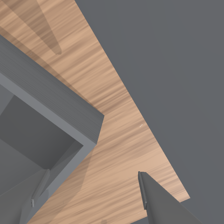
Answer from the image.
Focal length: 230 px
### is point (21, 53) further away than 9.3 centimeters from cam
Yes

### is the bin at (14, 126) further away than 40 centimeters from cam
No

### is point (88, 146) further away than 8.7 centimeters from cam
Yes

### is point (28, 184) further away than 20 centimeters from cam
No

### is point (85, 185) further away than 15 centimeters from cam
Yes

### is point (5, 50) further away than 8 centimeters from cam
Yes

